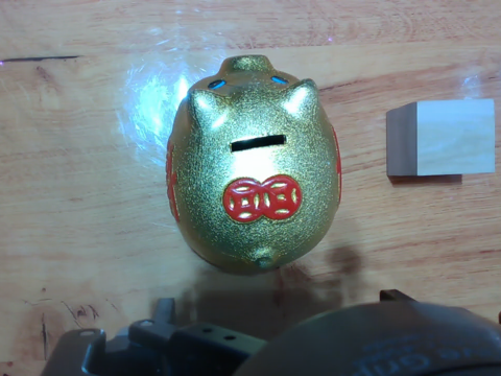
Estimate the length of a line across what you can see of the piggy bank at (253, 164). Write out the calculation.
Real size ≈ 15.5 cm
Opposite edges: (245, 55), (261, 271)
Size in the image = sqrt((261 - 245)^2 + (271 - 55)^2) = 217 px
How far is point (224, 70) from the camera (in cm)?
35.0
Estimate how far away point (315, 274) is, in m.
0.43
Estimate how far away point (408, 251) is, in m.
0.43
